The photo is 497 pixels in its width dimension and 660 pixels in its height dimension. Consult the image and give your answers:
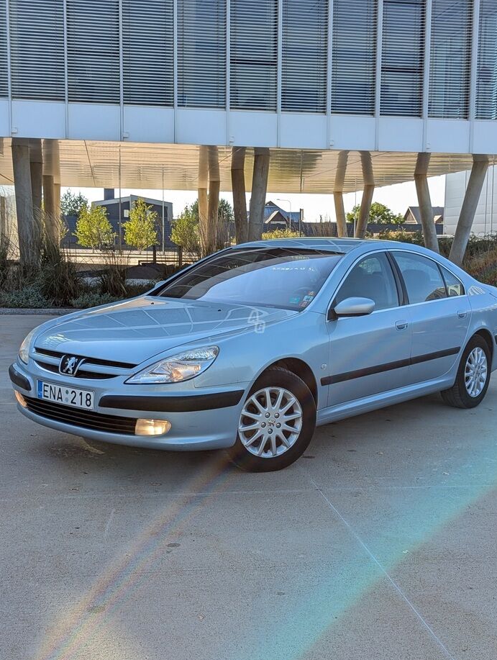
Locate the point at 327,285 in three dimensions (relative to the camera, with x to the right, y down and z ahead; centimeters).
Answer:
(57, -32, 519)

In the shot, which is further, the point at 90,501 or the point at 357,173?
the point at 357,173

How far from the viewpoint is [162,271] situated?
15.8m

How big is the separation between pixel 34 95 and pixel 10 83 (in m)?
0.51

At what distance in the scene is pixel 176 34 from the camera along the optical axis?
15.8 meters

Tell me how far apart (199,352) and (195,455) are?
3.28 ft

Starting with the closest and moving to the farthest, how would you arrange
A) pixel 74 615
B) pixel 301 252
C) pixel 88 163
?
pixel 74 615 → pixel 301 252 → pixel 88 163

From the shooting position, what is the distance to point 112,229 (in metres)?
14.8

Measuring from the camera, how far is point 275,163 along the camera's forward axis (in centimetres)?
2049

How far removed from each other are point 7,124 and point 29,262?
11.0 feet

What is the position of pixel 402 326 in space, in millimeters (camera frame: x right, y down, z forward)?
(1182, -28, 5525)

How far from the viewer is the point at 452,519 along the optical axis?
4034mm

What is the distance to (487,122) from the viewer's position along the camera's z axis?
1733 centimetres

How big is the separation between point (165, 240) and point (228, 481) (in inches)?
593

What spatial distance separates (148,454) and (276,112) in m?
12.9

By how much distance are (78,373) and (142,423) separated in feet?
1.71

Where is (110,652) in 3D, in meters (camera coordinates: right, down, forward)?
(-0.51, 1.19, 2.69)

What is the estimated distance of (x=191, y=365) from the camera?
426 cm

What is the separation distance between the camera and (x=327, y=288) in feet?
16.9

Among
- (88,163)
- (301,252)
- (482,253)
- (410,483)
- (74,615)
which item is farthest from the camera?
(88,163)

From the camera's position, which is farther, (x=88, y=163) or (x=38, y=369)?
(x=88, y=163)

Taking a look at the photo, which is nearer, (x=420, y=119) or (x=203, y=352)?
(x=203, y=352)

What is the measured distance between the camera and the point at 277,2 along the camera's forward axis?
1614 cm
